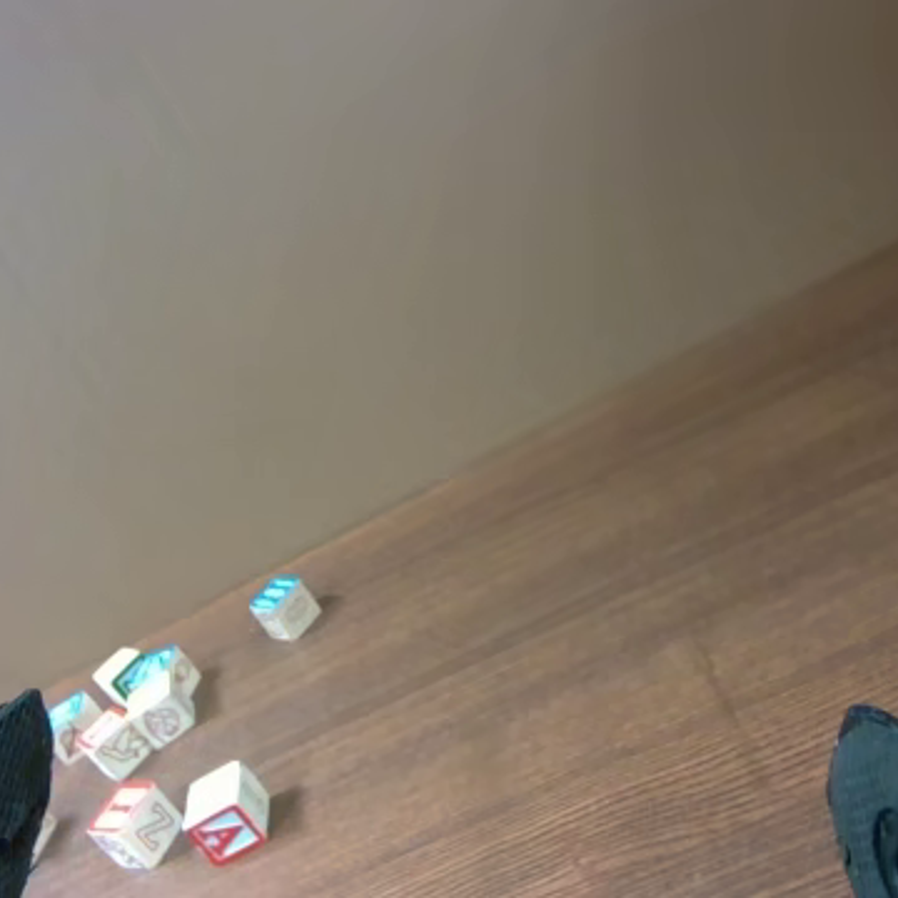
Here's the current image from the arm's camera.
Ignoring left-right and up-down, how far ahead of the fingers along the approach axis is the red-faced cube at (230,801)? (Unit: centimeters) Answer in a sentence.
Along the gripper's pointing direction, the red-faced cube at (230,801) lies ahead of the fingertips by 20cm.
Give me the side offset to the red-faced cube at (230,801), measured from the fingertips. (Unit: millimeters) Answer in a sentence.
To line the gripper up with the red-faced cube at (230,801), it needs to move 100mm to the left.
